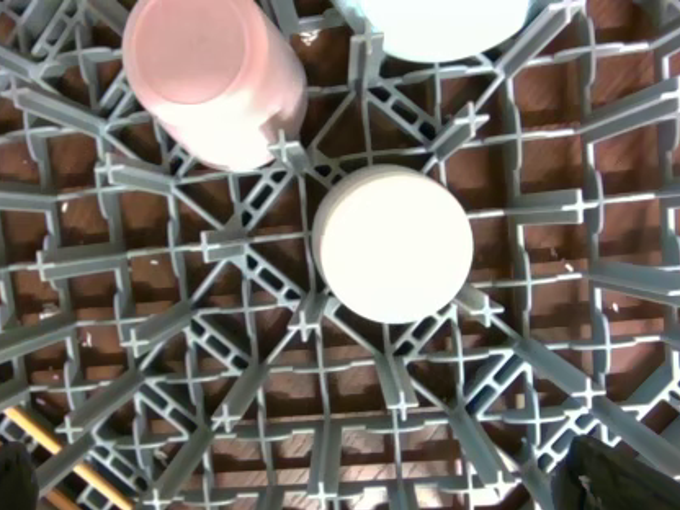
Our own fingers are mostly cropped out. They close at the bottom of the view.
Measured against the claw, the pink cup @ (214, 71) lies left.
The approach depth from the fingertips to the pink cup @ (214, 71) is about 137 mm.
